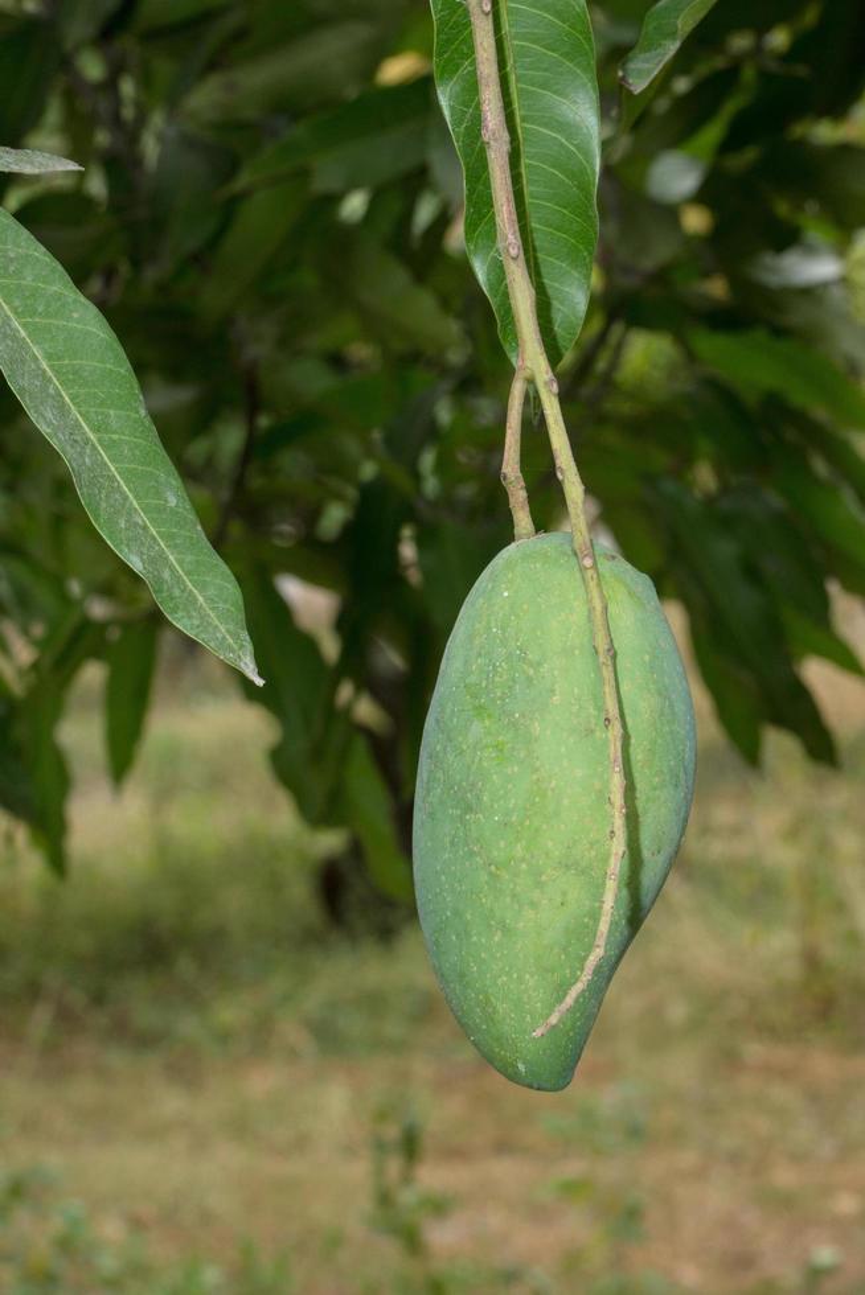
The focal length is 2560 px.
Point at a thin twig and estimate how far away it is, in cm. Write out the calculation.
Position in the image: (513, 461)
Endpoints: (517, 369), (519, 538)
Size in pixels = sqrt((519 - 517)^2 + (538 - 369)^2) = 169 px
Real size: about 4.2 cm
Depth = focal length * real size / size in pixels = 2560 * 4.2 / 169 = 63.6 cm
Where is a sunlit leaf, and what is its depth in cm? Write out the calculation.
Position in the image: (128, 693)
Endpoints: (115, 785), (139, 621)
Size in pixels = sqrt((139 - 115)^2 + (785 - 621)^2) = 166 px
Real size: about 7.8 cm
Depth = focal length * real size / size in pixels = 2560 * 7.8 / 166 = 120.3 cm
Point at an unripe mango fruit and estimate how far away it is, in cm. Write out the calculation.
Position in the image: (545, 800)
Endpoints: (509, 1077), (569, 538)
Size in pixels = sqrt((569 - 509)^2 + (1077 - 538)^2) = 542 px
Real size: about 13.7 cm
Depth = focal length * real size / size in pixels = 2560 * 13.7 / 542 = 64.7 cm
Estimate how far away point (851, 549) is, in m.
1.13
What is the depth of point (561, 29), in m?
0.68
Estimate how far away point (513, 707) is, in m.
0.65
